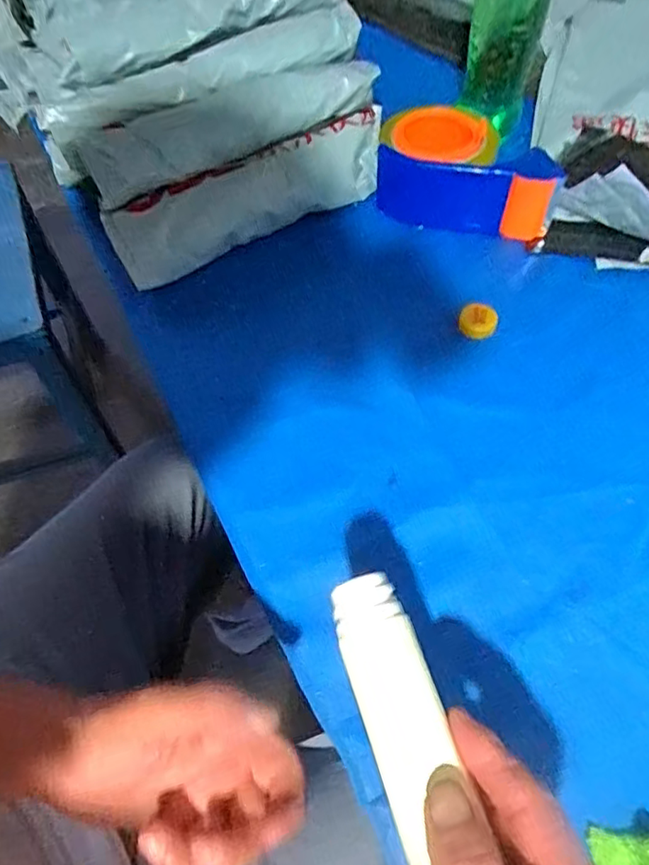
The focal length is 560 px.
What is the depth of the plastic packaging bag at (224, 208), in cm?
49.1
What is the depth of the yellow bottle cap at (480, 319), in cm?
43.7
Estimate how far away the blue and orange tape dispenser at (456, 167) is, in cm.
49.6
